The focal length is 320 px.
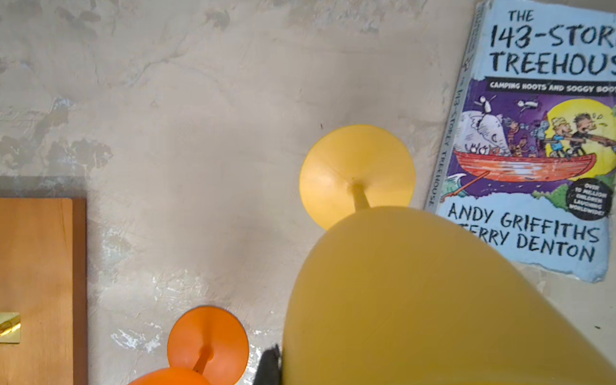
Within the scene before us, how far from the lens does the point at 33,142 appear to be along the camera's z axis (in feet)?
0.906

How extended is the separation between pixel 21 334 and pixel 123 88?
0.222 metres

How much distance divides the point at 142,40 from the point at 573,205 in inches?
15.25

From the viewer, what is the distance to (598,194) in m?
0.273

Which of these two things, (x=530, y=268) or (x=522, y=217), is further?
(x=530, y=268)

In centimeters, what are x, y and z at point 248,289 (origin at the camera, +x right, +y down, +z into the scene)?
(-5.6, 8.3, 29.2)

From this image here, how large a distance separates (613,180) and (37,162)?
1.591 ft

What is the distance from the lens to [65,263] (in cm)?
26.1

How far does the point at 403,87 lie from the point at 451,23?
0.220 feet

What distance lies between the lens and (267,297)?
293 mm

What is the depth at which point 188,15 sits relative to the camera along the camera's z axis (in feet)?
0.933

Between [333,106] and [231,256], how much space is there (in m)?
0.157

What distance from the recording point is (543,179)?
0.277m

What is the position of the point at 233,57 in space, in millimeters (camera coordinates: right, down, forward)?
(-69, -114, 287)

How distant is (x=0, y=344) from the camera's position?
0.848 ft

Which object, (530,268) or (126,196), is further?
(530,268)

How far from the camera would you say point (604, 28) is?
0.272 metres

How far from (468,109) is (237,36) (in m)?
0.208

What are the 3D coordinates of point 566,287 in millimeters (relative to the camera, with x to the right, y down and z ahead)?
(229, 80, 311)

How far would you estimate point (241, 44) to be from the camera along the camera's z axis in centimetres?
28.7

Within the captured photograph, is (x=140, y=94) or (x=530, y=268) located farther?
(x=530, y=268)
